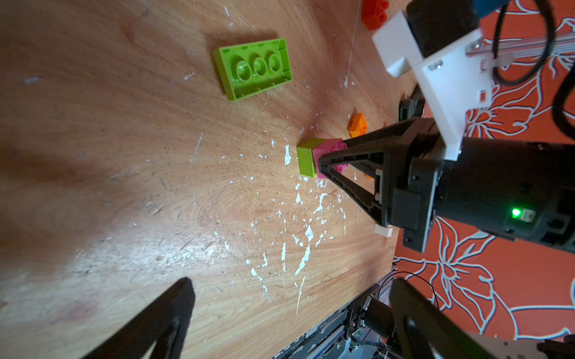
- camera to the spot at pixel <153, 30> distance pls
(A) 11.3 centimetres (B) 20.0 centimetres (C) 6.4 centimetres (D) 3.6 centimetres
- A
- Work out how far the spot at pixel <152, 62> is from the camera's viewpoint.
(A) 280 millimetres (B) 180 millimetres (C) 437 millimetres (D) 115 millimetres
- D
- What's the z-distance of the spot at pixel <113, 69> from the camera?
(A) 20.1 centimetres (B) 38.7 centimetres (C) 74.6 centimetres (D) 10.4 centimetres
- D
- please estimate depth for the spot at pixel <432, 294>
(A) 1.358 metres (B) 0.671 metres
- B
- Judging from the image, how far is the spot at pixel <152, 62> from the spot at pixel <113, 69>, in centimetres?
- 1.9 centimetres
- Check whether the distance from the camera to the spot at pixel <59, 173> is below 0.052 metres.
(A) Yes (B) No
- B
